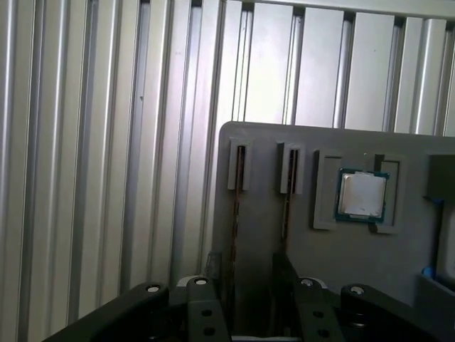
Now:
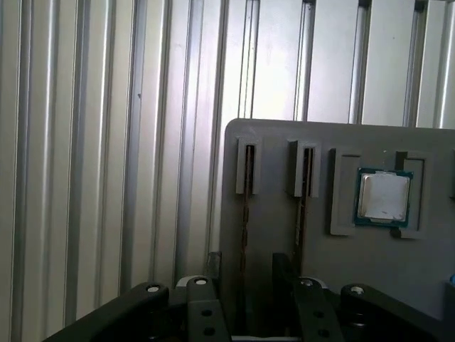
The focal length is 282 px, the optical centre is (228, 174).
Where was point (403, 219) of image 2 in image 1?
[379, 216]
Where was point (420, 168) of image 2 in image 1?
[395, 169]
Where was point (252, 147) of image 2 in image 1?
[243, 147]
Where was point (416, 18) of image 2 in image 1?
[397, 32]
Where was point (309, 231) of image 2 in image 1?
[294, 225]
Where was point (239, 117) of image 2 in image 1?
[232, 120]
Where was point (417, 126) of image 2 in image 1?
[395, 131]
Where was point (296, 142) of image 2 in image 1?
[282, 143]
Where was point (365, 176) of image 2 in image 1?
[346, 176]
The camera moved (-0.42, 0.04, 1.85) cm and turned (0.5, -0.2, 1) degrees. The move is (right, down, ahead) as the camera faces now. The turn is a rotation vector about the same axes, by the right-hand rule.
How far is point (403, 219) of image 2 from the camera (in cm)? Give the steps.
Match in image 1: (379, 216)
Lens distortion: small
Without the rotation = (379, 216) rotated by (-0.5, 0.2, -1) degrees = (381, 216)
Shift in x = 381 - 403 = -22 px
Pixels from centre = 381 - 228 = 153 px
Depth = (focal length * move right - pixels from centre * move ahead) / shift = (282 * (-0.42) - 153 * 1.85) / (-22) = (-118.44 - 283.05) / (-22) = -401.49 / (-22) = 18.2 cm
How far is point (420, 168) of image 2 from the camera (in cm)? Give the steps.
Match in image 1: (395, 169)
Lens distortion: small
Without the rotation = (395, 169) rotated by (-0.5, 0.2, -1) degrees = (396, 169)
Shift in x = 396 - 420 = -24 px
Pixels from centre = 396 - 228 = 168 px
Depth = (focal length * move right - pixels from centre * move ahead) / shift = (282 * (-0.42) - 168 * 1.85) / (-24) = (-118.44 - 310.8) / (-24) = -429.24 / (-24) = 17.9 cm
